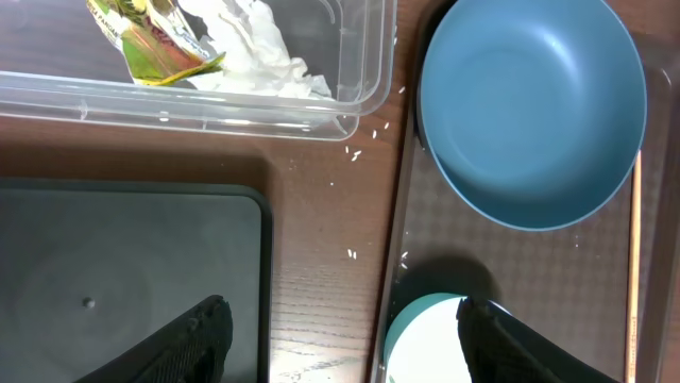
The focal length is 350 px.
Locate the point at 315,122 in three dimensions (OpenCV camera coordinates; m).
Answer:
(-0.022, -0.055, 0.279)

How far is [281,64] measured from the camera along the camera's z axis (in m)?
0.226

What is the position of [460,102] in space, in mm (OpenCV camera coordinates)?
(104, -78, 302)

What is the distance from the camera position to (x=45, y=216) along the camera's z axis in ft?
0.811

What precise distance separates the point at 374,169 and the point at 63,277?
0.250 m

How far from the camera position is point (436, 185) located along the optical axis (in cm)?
30.4

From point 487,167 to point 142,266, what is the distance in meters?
0.297

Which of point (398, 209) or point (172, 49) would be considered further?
point (398, 209)

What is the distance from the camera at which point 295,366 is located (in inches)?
11.33

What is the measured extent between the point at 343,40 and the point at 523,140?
18.5 centimetres

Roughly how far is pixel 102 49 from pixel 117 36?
5.5cm

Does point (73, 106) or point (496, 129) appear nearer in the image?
point (73, 106)

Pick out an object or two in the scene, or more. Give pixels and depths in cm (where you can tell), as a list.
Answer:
- wrapper (159, 38): 21.5 cm
- clear tub (351, 106)

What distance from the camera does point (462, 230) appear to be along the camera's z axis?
310 mm

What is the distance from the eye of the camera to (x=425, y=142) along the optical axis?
0.885 feet

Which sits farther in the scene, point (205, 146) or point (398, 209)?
point (398, 209)

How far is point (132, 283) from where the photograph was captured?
259mm

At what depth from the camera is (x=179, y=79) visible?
207mm
